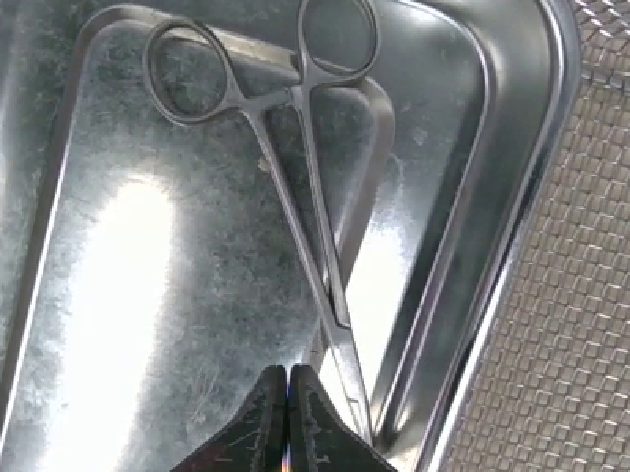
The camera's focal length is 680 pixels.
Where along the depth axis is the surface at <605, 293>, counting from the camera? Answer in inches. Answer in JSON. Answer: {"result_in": 9}
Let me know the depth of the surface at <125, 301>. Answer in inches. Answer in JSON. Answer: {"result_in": 8}
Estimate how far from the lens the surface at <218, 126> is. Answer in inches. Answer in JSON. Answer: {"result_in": 8}
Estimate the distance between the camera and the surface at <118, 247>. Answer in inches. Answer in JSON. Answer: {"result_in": 8}
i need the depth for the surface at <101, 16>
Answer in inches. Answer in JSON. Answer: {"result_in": 8}
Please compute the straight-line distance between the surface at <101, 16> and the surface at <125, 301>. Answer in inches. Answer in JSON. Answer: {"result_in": 3}
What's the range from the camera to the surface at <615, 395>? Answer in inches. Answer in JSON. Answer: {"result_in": 9}
